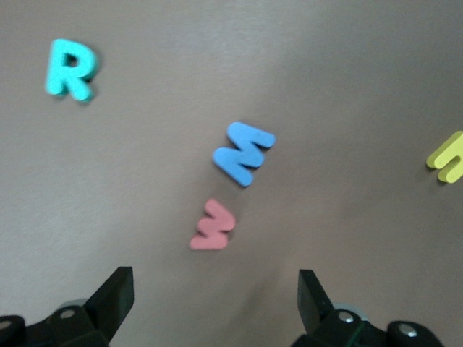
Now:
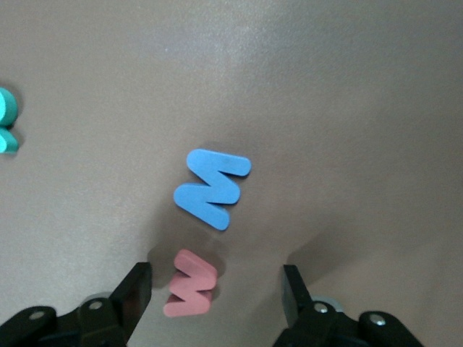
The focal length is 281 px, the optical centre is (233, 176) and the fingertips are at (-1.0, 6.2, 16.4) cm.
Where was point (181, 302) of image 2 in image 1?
[205, 238]
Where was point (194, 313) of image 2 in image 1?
[214, 248]
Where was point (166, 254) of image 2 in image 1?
[199, 200]
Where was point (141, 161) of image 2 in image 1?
[190, 125]
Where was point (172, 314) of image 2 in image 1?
[195, 247]
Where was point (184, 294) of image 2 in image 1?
[208, 232]
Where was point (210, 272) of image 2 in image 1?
[231, 217]
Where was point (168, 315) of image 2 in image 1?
[192, 247]
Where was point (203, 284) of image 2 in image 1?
[224, 226]
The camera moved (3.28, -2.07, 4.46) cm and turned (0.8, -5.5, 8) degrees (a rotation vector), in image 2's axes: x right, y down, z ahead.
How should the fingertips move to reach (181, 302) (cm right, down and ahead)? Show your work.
In image 1: (205, 238)
Lens distortion: small
With the camera's turn undone = (205, 238) rotated by (-0.8, 5.5, -8) degrees = (241, 243)
Parallax in x = 241 - 181 = 60 px
Pixels from centre = 241 - 233 = 8 px
Depth = (focal length * move right - pixels from centre * move ahead) / parallax = (281 * 3.28 - 8 * 4.46) / 60 = (921.68 - 35.68) / 60 = 886 / 60 = 14.8 cm
Right of the camera = (x - centre x) * depth / focal length = (181 - 233) * 14.8 / 281 = -2.7 cm
Down from the camera = (y - centre y) * depth / focal length = (302 - 176) * 14.8 / 281 = 6.6 cm
From the fingertips = (right, down, depth) - fingertips = (-2.7, 6.6, 14.8) - (-1.0, 6.2, 16.4) = (-1.7, 0.4, -1.6) cm
Between the fingers? yes
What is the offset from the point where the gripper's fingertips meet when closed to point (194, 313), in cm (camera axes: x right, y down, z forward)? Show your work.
In image 1: (214, 248)
Lens distortion: small
With the camera's turn undone = (214, 248) rotated by (-0.8, 5.5, -8) degrees = (251, 252)
Parallax in y = 252 - 313 = -61 px
Pixels from centre = 252 - 176 = 76 px
Depth = (focal length * move down - pixels from centre * move ahead) / parallax = (281 * (-2.07) - 76 * 4.46) / (-61) = (-581.67 - 338.96) / (-61) = -920.63 / (-61) = 15.1 cm
Right of the camera = (x - centre x) * depth / focal length = (194 - 233) * 15.1 / 281 = -2.1 cm
Down from the camera = (y - centre y) * depth / focal length = (313 - 176) * 15.1 / 281 = 7.4 cm
From the fingertips = (right, down, depth) - fingertips = (-2.1, 7.4, 15.1) - (-1.0, 6.2, 16.4) = (-1.1, 1.2, -1.3) cm
Between the fingers? maybe
